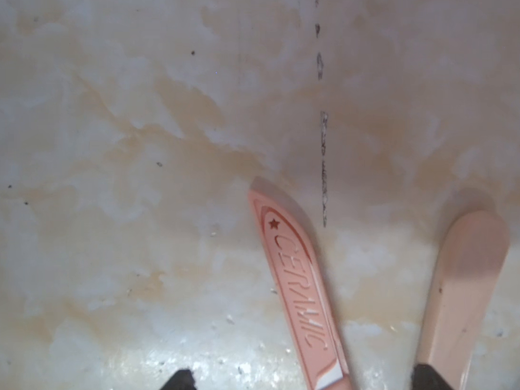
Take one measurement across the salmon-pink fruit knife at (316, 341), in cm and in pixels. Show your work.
Actual size ≈ 2.0 cm
Edges: (295, 348), (338, 334)
Size in pixels = √((338 - 295)² + (348 - 334)²) = 45 px
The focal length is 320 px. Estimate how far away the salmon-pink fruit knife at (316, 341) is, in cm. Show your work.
Distance = focal length · actual size / size in pixels = 320 · 2.0 / 45 = 14.2 cm
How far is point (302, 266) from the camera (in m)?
0.135
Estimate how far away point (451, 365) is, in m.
0.143
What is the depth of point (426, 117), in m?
0.125
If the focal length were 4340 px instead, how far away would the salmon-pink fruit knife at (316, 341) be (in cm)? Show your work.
Distance = focal length · actual size / size in pixels = 4340 · 2.0 / 45 = 192.9 cm
